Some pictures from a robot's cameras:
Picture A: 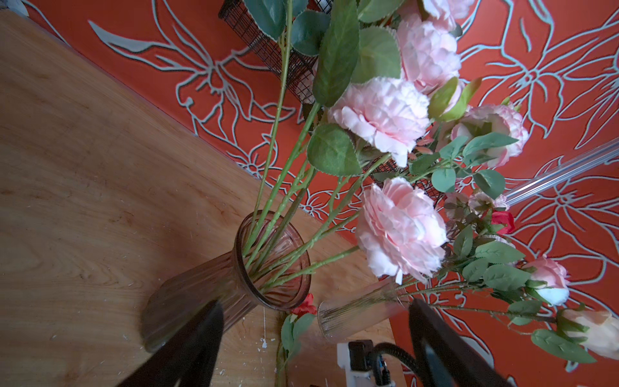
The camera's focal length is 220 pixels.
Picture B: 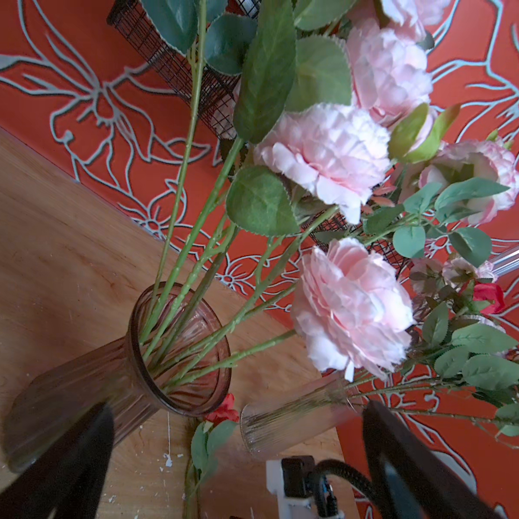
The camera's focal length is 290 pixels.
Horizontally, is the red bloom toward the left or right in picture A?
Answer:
Right.
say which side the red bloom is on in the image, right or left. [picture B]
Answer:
Right.
